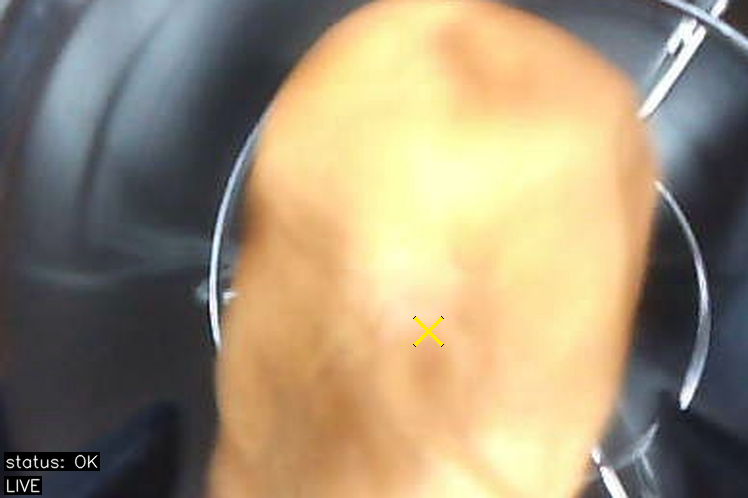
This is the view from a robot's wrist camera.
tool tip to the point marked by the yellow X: 3 centimetres.
